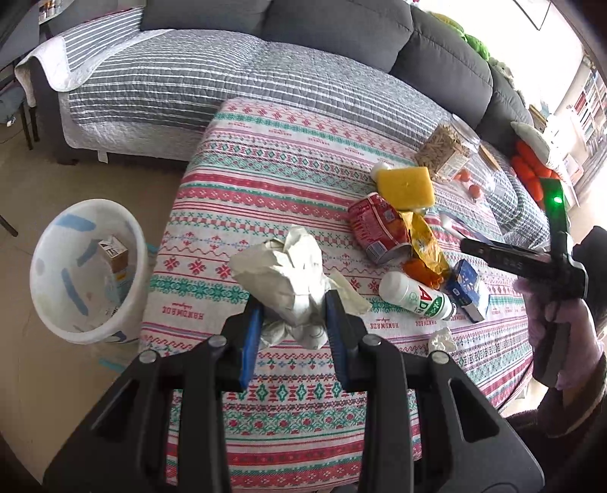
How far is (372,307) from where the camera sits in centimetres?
24.6

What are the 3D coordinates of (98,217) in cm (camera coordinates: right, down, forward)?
(-27.5, -3.1, 24.2)

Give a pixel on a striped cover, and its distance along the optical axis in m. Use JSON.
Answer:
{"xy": [189, 83], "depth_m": 0.382}

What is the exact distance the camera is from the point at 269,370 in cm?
18.3

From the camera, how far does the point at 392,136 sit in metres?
0.477

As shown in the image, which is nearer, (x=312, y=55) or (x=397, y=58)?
(x=312, y=55)

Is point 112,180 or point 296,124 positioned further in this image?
point 112,180

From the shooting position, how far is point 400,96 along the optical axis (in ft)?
1.789

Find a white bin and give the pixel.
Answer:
[57,303]

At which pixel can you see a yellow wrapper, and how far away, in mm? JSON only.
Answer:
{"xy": [424, 242], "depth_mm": 303}

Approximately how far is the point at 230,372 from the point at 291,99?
496 millimetres

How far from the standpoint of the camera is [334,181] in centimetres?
34.1

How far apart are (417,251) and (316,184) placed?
17.1cm

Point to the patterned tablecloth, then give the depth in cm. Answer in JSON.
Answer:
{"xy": [265, 170], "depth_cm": 31.1}

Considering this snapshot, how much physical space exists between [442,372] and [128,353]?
42.9 centimetres

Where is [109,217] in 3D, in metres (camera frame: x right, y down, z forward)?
(-0.252, -0.030, 0.244)

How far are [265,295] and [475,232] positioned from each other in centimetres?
49.8

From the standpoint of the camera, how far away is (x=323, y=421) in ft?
0.544

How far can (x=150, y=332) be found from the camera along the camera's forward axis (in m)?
0.171

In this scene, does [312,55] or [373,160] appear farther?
[312,55]

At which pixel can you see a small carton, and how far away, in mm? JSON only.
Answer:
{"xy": [113, 254], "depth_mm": 255}

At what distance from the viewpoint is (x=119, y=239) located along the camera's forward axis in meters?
0.274
